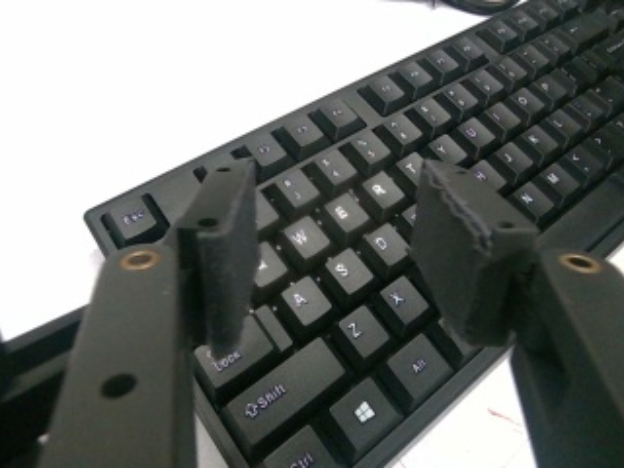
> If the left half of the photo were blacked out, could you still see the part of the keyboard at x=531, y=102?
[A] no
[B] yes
B
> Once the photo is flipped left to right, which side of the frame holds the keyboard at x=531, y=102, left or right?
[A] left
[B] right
A
